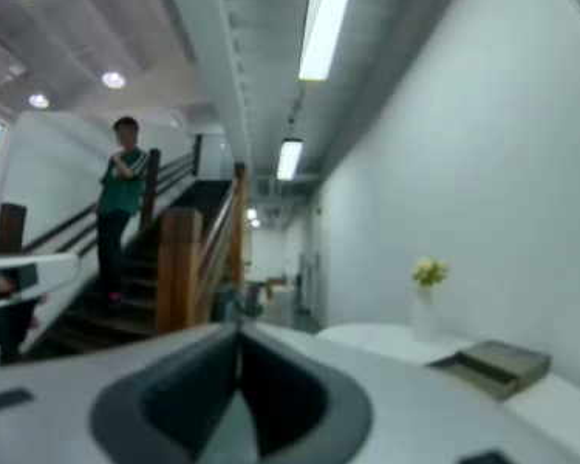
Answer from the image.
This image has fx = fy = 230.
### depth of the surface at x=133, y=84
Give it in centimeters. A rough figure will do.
194

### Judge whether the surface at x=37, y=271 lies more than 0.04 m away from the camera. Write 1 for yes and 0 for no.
1

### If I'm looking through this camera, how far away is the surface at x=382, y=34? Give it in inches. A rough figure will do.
54

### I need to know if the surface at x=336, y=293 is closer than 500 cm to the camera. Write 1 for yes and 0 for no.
1

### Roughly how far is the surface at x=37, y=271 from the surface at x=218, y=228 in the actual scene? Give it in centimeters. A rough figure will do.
176

